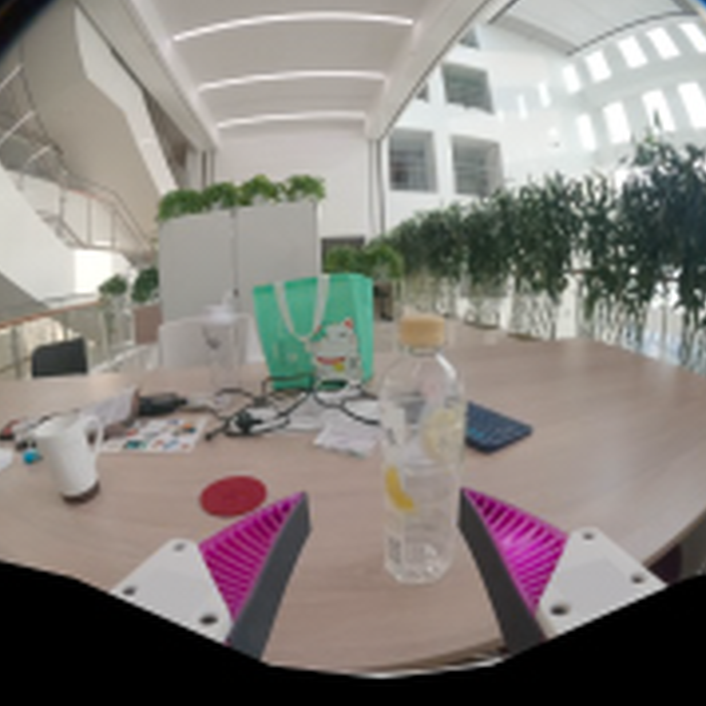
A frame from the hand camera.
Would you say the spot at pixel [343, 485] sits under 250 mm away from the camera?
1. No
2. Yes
1

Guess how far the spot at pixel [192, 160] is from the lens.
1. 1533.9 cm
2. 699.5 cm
2

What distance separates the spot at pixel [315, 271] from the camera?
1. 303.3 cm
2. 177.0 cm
1

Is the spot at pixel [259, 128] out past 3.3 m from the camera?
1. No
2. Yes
2

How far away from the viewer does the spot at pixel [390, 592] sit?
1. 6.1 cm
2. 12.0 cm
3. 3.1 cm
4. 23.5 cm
4

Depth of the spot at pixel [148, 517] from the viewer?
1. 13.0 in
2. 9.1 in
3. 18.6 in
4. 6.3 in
1

